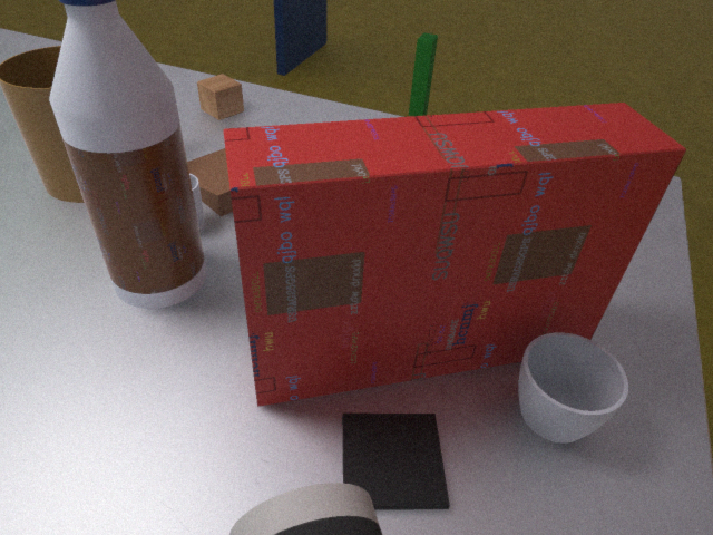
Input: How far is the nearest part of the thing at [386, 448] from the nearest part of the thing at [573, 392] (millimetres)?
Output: 53
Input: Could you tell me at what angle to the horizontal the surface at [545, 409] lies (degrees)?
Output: 84
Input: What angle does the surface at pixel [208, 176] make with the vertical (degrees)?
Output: 77
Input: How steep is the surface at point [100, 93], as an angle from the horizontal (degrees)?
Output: 63
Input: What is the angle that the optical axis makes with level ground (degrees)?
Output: 42
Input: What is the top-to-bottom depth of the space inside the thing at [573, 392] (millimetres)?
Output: 39
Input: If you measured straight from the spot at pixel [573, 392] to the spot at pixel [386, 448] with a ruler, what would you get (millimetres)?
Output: 131
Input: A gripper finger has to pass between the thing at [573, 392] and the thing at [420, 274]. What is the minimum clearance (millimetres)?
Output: 13
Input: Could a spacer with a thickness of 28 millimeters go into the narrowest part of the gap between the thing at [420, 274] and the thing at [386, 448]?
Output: no
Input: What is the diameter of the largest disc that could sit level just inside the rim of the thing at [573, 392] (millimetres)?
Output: 55
